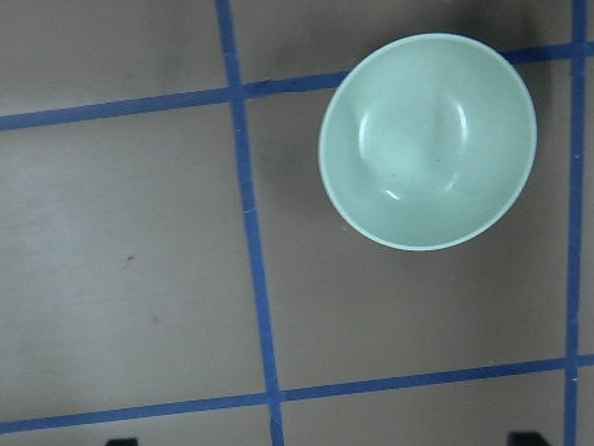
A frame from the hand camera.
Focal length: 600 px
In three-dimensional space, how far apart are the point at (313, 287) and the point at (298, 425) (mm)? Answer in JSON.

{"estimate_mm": 120}

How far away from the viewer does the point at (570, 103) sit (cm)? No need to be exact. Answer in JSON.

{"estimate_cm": 43}

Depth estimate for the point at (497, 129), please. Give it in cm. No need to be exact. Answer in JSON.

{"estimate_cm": 41}

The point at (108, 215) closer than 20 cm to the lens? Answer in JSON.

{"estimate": false}

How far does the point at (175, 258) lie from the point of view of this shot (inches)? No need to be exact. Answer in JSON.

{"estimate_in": 18}

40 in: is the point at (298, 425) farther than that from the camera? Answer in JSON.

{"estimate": false}

